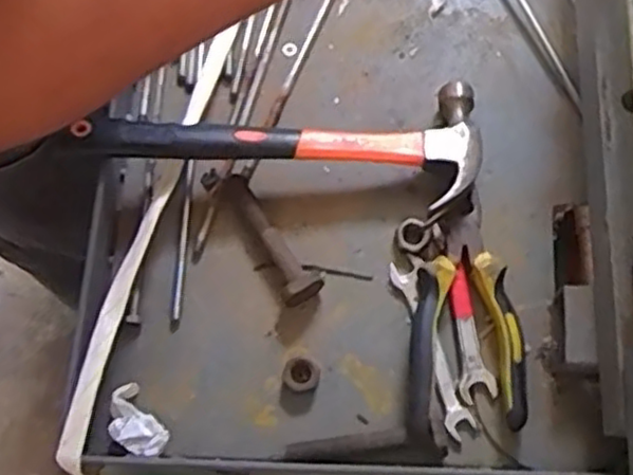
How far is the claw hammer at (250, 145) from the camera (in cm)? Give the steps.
Opposite edges: (67, 148), (473, 107)
Real size parallel to the image plane: about 32.2 cm
Apparent size = sqrt((473 - 67)^2 + (148 - 107)^2) = 408 px
Focal length: about 740 px
Distance from the camera = focal length * real size / apparent size = 740 * 32.2 / 408 = 58.4 cm
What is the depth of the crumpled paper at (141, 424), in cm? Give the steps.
Opposite edges: (114, 389), (158, 455)
Real size parallel to the image plane: about 5.8 cm
Apparent size = sqrt((158 - 114)^2 + (455 - 389)^2) = 79 px
Distance from the camera = focal length * real size / apparent size = 740 * 5.8 / 79 = 54.3 cm
